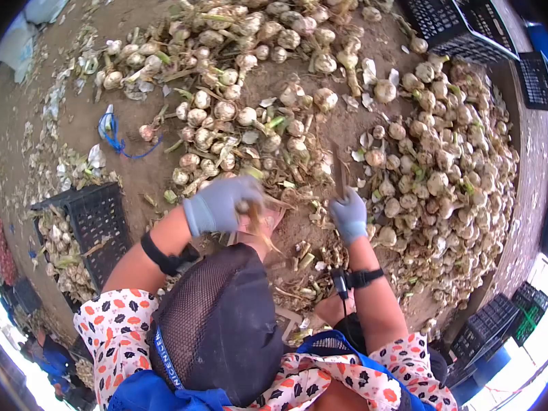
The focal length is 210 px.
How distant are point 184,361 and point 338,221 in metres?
0.37

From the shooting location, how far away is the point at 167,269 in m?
0.29

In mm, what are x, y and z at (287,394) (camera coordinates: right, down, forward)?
(10, 148, 115)

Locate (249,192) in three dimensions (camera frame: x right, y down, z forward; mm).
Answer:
(-38, -21, 336)

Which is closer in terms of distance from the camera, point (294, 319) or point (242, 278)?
point (242, 278)

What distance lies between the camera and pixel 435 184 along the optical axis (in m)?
0.41

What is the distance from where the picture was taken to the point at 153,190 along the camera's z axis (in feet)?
1.78

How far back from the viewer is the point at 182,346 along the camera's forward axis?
0.12 metres

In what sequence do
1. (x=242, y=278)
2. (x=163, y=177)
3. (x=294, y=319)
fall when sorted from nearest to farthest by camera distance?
(x=242, y=278), (x=163, y=177), (x=294, y=319)

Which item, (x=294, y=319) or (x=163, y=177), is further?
(x=294, y=319)

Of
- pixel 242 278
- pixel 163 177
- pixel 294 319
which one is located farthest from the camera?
pixel 294 319

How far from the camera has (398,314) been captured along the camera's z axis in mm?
297

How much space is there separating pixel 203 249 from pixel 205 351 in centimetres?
50.7

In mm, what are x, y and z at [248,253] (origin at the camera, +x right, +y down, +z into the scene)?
(-46, 87, 372)

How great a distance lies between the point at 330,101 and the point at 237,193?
305 millimetres

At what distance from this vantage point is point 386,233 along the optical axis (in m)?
0.55

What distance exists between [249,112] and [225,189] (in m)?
0.23

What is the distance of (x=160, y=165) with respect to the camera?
20.67 inches

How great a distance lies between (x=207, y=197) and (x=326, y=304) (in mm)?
495

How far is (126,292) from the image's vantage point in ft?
0.62

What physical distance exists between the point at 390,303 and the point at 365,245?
0.13 meters

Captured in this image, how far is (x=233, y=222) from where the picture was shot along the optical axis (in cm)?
32.9
